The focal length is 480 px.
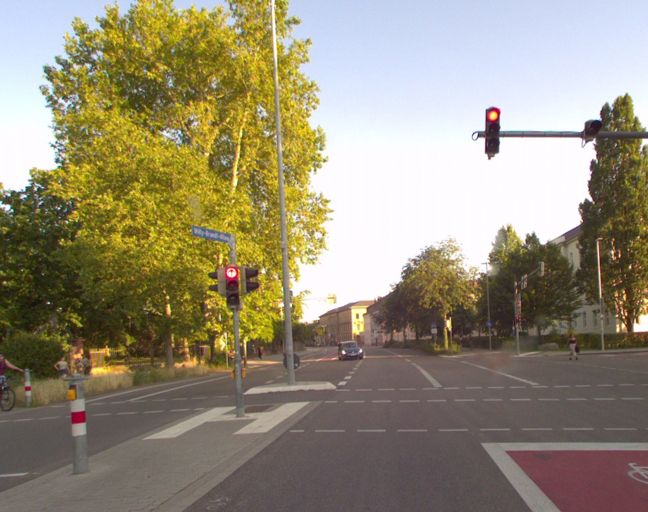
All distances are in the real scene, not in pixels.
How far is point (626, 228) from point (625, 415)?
34.4m

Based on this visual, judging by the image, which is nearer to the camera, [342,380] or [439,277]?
[342,380]

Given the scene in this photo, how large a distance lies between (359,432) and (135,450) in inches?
138

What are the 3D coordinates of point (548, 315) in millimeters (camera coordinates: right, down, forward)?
(20979, 5354, 41773)

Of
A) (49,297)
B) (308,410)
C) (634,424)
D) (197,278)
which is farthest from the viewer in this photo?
(49,297)

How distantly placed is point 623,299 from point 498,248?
16362 millimetres

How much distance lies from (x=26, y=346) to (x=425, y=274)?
3012 centimetres

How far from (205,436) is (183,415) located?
3491mm

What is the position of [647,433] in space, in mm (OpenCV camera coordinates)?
(5048, 2686, 6524)

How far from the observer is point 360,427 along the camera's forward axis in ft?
26.3

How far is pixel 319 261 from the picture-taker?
43418 mm

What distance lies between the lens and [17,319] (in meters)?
43.5

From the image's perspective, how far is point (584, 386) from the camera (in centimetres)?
1339

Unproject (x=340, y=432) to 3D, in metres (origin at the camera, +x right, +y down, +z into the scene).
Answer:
(0.28, 2.88, 7.55)

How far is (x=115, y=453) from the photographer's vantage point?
7.32 m

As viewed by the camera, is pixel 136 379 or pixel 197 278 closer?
pixel 136 379

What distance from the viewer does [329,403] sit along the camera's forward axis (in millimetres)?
11379

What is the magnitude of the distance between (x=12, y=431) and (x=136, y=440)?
4.35m

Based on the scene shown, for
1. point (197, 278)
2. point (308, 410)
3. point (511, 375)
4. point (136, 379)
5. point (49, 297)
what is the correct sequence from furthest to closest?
1. point (49, 297)
2. point (197, 278)
3. point (136, 379)
4. point (511, 375)
5. point (308, 410)

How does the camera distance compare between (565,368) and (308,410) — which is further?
(565,368)

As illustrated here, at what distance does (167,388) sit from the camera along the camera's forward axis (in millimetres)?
20616

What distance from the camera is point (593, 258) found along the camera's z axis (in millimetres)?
38946

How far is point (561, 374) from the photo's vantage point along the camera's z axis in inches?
694
